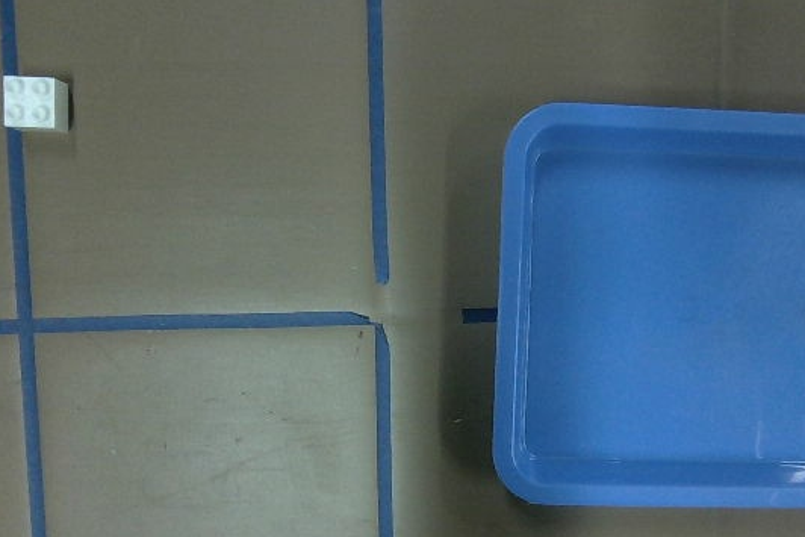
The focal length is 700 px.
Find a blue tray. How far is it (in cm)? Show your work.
Location: (721, 307)
Endpoints: (716, 505), (725, 111)
Size in pixels = sqrt((725 - 716)**2 + (505 - 111)**2) = 394 px
True size ~ 24.2 cm
Depth = focal length * true size / size in pixels = 700 * 24.2 / 394 = 43.0 cm
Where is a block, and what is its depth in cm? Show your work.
Location: (35, 102)
Endpoints: (36, 77), (36, 130)
Size in pixels = 130 - 77 = 53 px
True size ~ 3.1 cm
Depth = focal length * true size / size in pixels = 700 * 3.1 / 53 = 40.9 cm
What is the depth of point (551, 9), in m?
0.443
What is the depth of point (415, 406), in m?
0.456
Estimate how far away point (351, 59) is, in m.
0.440
